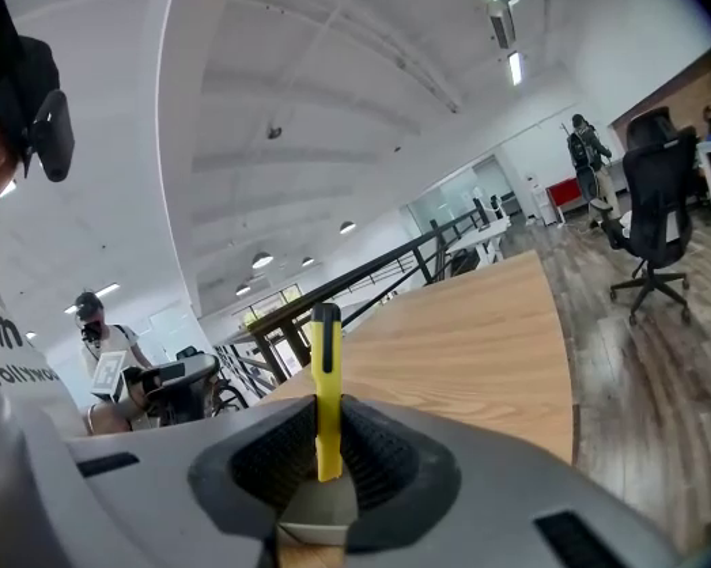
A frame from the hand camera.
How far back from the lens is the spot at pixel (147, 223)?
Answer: 2.36 meters
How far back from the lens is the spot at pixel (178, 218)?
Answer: 1.37 meters
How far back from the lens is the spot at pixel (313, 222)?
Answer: 6.63 meters
